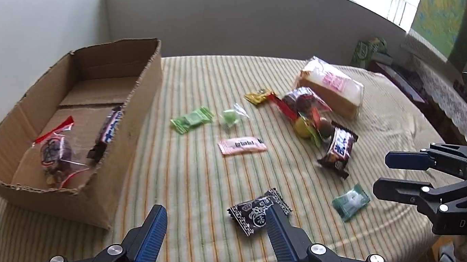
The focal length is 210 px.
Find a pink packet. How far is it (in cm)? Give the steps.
Position in the image: (241, 145)
Edge pixels: (219, 148), (264, 143)
Size in pixels = sqrt((264 - 219)**2 + (148 - 143)**2) = 45 px
Real size ~ 4.9 cm
Depth = focal length * real size / size in pixels = 210 * 4.9 / 45 = 22.9 cm
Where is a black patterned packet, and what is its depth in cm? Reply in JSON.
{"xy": [256, 212], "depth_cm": 15.8}
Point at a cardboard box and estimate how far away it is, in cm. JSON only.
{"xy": [139, 88], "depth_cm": 18.1}
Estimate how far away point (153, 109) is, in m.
0.251
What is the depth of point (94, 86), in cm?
27.7
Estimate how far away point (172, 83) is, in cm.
29.4
